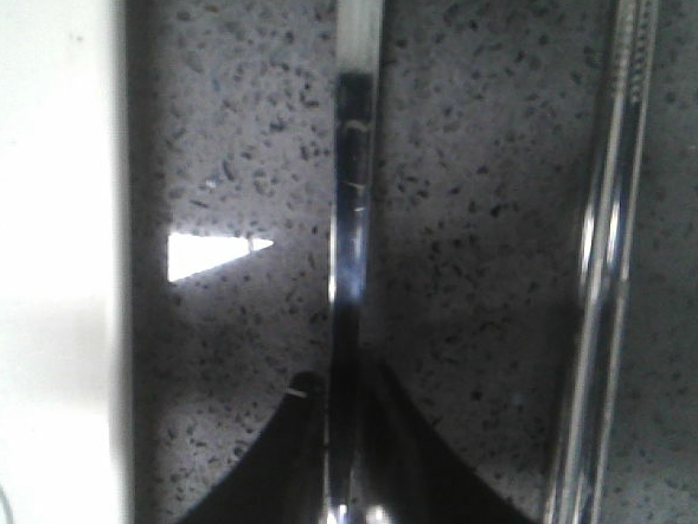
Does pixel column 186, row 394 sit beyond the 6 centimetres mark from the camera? yes
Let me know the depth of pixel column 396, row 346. approx. 12.7 centimetres
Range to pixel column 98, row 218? approx. 11.7 centimetres
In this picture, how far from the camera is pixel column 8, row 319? approx. 12.2 centimetres
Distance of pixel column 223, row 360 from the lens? approx. 12.7 centimetres
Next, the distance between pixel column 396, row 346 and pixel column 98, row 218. approx. 6.7 centimetres
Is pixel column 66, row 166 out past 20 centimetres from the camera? no
